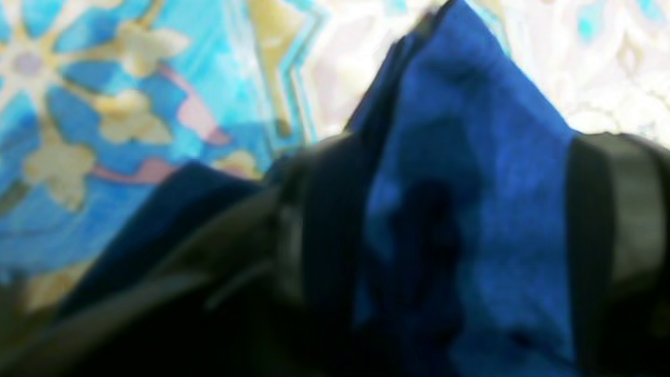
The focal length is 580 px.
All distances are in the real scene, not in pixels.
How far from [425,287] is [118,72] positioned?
8.9 centimetres

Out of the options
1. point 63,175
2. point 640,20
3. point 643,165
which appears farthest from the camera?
point 640,20

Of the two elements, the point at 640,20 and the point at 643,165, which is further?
the point at 640,20

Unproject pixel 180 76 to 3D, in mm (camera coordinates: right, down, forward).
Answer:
(-36, -27, 157)

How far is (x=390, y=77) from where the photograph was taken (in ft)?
0.530

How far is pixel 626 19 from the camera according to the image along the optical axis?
19.9 cm

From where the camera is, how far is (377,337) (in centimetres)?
14.9

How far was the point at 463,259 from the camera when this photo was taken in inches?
6.08

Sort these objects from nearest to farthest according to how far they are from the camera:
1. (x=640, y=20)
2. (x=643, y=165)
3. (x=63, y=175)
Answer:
(x=643, y=165), (x=63, y=175), (x=640, y=20)

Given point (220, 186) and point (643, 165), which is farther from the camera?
point (220, 186)

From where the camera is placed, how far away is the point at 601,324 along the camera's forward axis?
0.079 metres

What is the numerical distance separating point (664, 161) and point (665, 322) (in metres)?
0.024

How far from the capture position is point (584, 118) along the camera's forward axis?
0.620ft

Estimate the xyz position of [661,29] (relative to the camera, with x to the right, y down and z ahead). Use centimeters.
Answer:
(12.4, -6.2, 20.4)

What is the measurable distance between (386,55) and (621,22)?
0.098 meters

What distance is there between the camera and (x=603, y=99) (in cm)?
19.2

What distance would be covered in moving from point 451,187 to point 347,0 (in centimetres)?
6.1

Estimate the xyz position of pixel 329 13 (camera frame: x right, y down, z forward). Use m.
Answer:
(-0.001, -0.048, 0.168)

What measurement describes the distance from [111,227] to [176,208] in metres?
0.014

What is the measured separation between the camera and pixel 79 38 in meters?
0.152

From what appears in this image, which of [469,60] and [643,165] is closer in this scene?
[643,165]

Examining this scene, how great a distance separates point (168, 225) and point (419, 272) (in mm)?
61

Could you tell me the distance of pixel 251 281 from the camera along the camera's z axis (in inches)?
3.33
